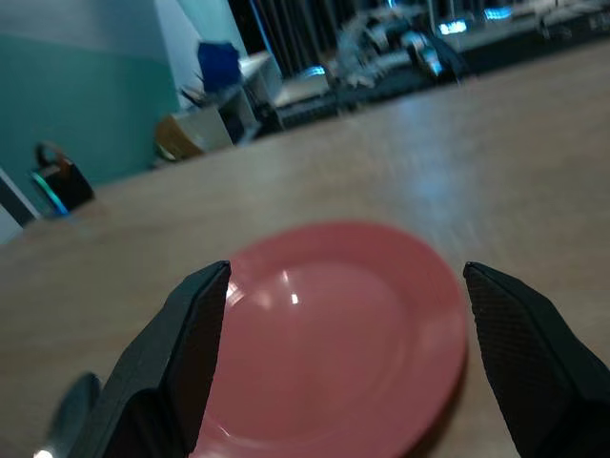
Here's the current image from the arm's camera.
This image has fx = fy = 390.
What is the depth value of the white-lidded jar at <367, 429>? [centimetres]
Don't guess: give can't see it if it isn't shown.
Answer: can't see it
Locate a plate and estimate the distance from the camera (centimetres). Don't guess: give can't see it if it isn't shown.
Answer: <333, 330>, 23.3 centimetres
